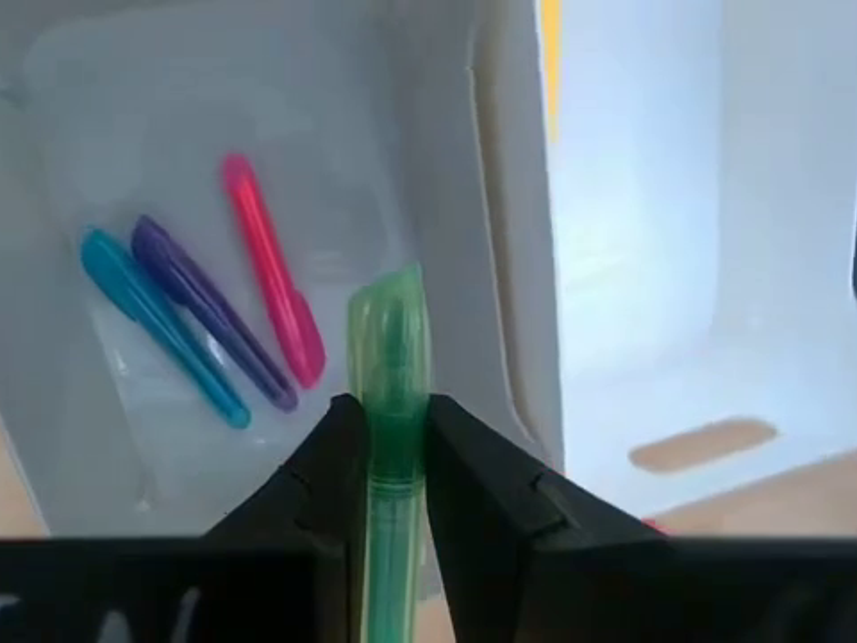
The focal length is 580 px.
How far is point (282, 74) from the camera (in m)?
0.199
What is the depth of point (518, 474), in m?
0.073
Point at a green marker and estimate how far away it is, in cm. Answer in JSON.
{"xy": [390, 377], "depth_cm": 10.3}
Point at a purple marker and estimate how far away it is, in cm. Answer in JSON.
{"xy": [165, 259], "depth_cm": 20.3}
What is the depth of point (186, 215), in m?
0.204
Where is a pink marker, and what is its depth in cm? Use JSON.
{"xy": [291, 318], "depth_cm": 22.0}
